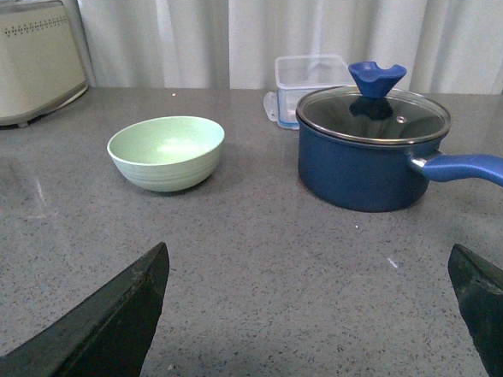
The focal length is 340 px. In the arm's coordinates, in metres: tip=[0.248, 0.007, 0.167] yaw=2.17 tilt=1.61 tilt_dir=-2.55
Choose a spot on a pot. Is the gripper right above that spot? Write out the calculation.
Pot: pixel (369, 155)
Going straight down, the gripper lands: below the picture
Offset right in the picture ~ 0.082 m
Offset up in the picture ~ 0.223 m
Picture right, in the arm's axes = (cos(yaw), sin(yaw)) = (cos(2.17), sin(2.17)) = (-0.564, 0.826)
Picture up, in the arm's axes = (-sin(yaw), cos(yaw)) = (-0.826, -0.564)
Move = offset right * picture right + offset up * picture up = 0.082 * (-0.564, 0.826) + 0.223 * (-0.826, -0.564) = (-0.230, -0.058) m
Goal = tip + move = (0.248, 0.007) + (-0.230, -0.058) = (0.018, -0.051) m
Length of the move = sqrt((-0.230)**2 + (-0.058)**2) = 0.237 m
Lined up (within 0.02 m)? 0.237 >= 0.02, so no
